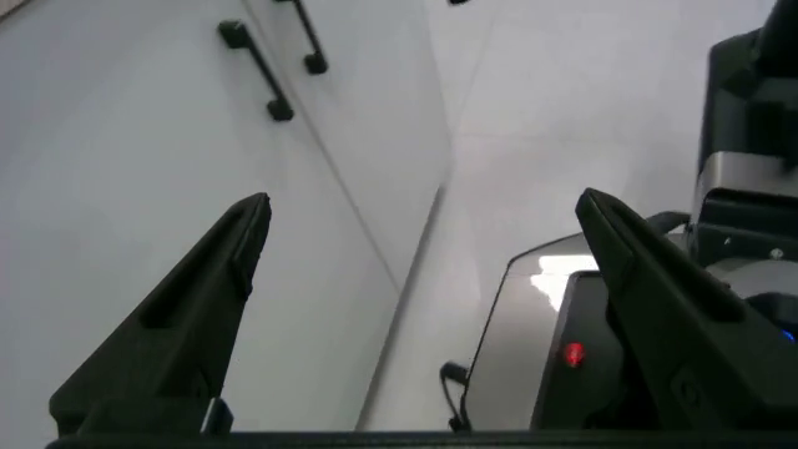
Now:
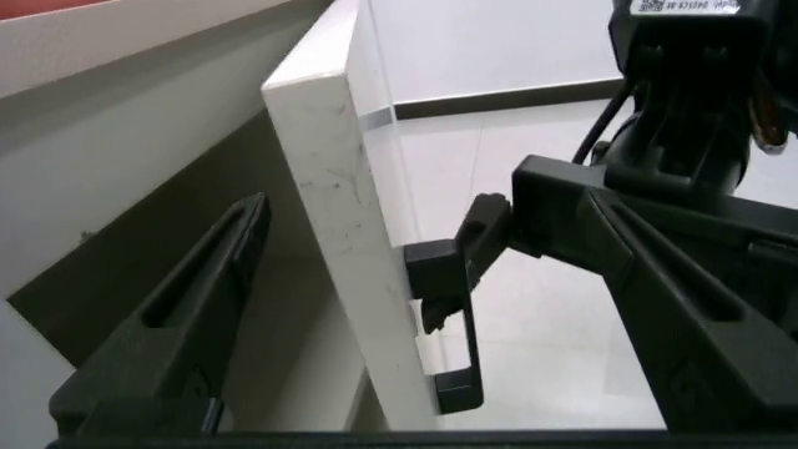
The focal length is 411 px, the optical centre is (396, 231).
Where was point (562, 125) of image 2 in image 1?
out of view
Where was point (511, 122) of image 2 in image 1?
out of view
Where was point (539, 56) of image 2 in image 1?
out of view
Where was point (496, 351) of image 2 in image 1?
[490, 115]
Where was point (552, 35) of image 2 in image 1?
out of view
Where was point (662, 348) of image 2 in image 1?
on the gripper
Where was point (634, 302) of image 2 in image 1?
on the gripper
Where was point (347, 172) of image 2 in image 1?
out of view
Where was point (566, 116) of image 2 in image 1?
out of view
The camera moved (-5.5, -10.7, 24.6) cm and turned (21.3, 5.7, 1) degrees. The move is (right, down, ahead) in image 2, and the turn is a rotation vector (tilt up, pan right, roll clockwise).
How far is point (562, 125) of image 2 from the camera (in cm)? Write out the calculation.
In image 1: out of view, so can't triangulate
Depth: about 142.3 cm
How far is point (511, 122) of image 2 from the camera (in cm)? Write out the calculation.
In image 1: out of view, so can't triangulate
Depth: about 146.5 cm
